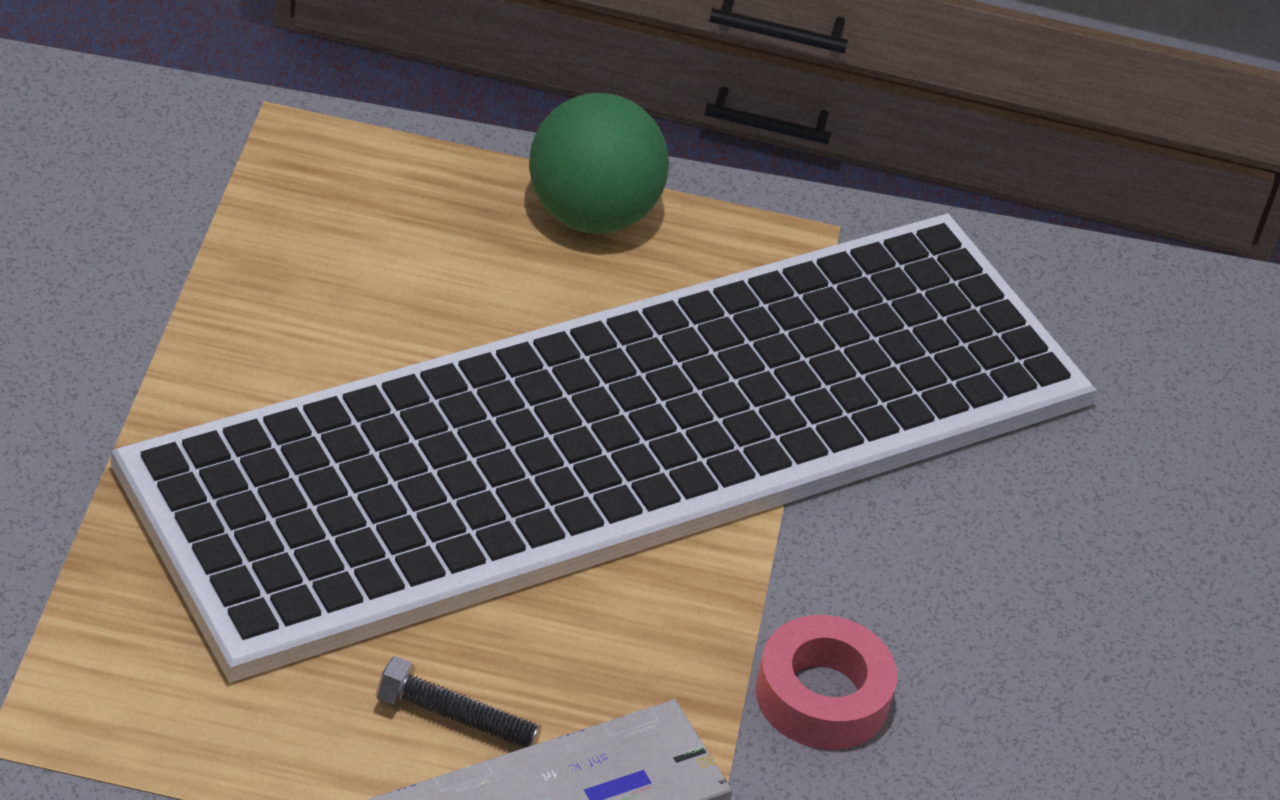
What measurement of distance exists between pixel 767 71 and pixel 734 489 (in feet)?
4.109

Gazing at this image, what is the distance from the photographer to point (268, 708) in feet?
4.026

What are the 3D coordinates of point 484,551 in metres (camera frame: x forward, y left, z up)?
(1.283, 0.066, -0.064)

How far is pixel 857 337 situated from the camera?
1.401m

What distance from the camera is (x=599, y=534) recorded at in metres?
1.298

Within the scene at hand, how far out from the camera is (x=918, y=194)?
101.69 inches

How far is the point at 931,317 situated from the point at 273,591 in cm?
35.4

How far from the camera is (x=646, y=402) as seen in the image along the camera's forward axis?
1.354m

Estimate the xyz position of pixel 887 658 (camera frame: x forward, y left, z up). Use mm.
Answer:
(1264, -104, -108)

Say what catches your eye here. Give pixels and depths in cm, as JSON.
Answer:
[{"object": "bolt", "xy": [452, 704], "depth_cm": 122.4}]

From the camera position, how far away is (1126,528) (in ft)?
4.466

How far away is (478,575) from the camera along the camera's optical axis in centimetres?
127.3

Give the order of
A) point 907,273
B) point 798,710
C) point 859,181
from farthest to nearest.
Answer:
point 859,181, point 907,273, point 798,710

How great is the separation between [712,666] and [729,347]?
180 millimetres

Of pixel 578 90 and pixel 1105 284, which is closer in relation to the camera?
pixel 1105 284

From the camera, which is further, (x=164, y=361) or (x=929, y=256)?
(x=929, y=256)

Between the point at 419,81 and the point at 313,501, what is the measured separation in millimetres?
1356

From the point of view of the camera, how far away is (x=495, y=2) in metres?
2.547
